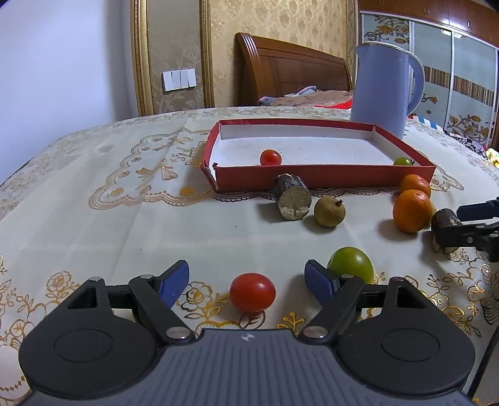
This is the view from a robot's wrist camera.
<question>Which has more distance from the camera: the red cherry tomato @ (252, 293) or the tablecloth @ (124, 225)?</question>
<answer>the tablecloth</answer>
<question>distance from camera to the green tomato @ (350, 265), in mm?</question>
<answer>around 136 mm</answer>
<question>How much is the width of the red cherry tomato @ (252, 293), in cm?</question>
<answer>around 2.7 cm</answer>
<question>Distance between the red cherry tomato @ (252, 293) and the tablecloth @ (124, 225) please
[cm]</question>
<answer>around 15.5 cm</answer>
